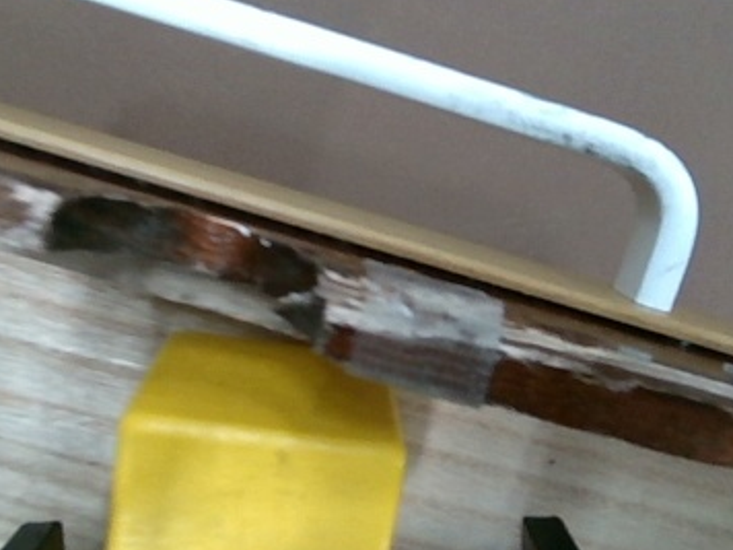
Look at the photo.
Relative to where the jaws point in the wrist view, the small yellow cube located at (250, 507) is 19 millimeters up.
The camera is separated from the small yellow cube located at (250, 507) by 134 millimeters.
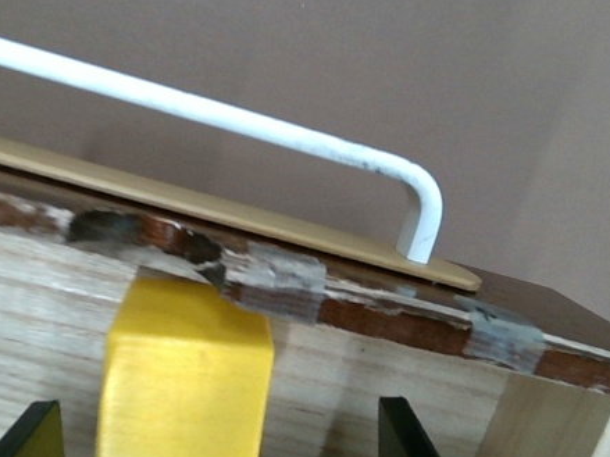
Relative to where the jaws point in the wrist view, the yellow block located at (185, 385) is 10 millimeters up.
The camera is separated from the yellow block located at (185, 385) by 156 millimeters.
